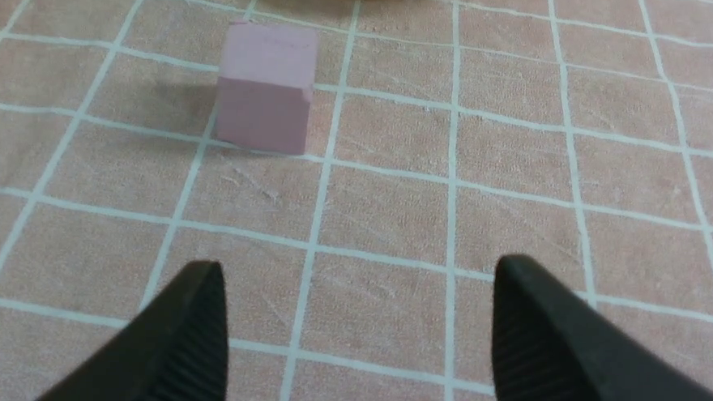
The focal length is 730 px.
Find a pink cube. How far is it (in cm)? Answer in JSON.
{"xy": [268, 63], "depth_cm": 26.5}
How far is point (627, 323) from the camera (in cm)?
24.4
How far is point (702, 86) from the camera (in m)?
0.337
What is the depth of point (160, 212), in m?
0.257
